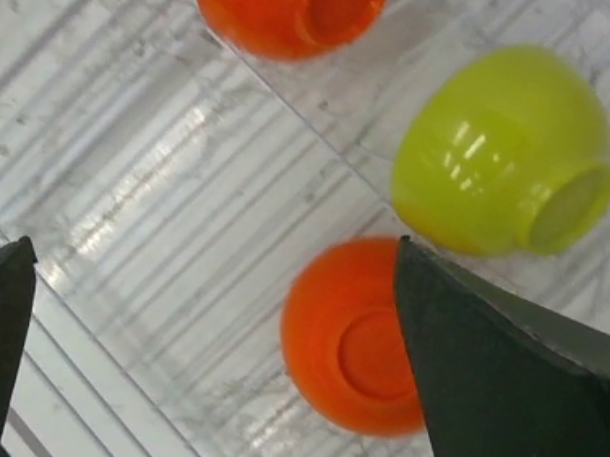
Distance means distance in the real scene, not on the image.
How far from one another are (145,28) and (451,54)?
201mm

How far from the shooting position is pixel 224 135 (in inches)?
16.12

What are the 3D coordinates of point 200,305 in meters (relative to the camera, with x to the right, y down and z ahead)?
(-0.068, 0.050, 0.412)

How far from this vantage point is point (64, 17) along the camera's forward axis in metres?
0.41

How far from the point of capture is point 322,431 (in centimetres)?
41.0

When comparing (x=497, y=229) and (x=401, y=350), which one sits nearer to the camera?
(x=497, y=229)

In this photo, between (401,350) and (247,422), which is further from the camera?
(247,422)

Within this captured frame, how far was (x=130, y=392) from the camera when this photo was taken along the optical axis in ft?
1.37

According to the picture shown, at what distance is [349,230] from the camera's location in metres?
0.41

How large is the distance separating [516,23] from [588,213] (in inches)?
5.84

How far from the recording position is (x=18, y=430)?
1.385 feet

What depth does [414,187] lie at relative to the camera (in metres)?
0.31

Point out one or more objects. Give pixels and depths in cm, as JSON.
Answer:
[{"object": "lime-green bowl", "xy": [500, 151], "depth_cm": 28.6}, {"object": "upside-down orange bowl", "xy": [354, 341], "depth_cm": 32.8}, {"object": "dish rack", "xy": [111, 203], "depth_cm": 41.5}]

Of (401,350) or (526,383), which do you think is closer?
(526,383)

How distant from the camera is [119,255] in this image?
0.41 m

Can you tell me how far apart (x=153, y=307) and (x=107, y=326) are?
3.4cm

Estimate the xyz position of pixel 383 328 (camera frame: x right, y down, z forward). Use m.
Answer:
(0.038, 0.049, 0.327)
